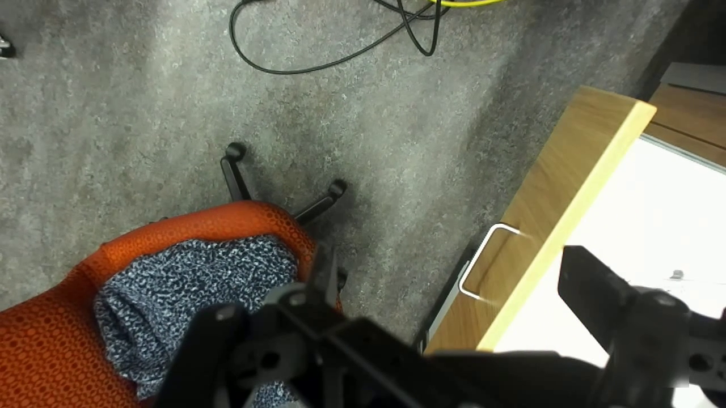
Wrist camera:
Which is closer to the camera if you compare the point at x=528, y=374 and the point at x=161, y=120? Answer in a sentence. It looks like the point at x=528, y=374 is nearer.
I'd like to know the distance between the point at x=528, y=374 and the point at x=358, y=217. Tell me briefly. Roughly 1.30 m.
In this picture, how far from the camera is the point at x=294, y=169? Answer in a sentence. The point at x=294, y=169 sits about 1.37 m away.
Give the depth of the point at x=197, y=162 relative to the camera. Tell me briefly. 1.42 m.
I'm checking: the point at x=83, y=125 further than 3 m from the camera? no
How far apart are the point at x=83, y=125 and the point at x=161, y=120 in real space, point to point? Answer in a sentence. The distance is about 0.31 m.
Taking depth into account, what's the distance between the point at x=197, y=162 and the point at x=323, y=155? Answer in a sentence. I get 0.45 m.
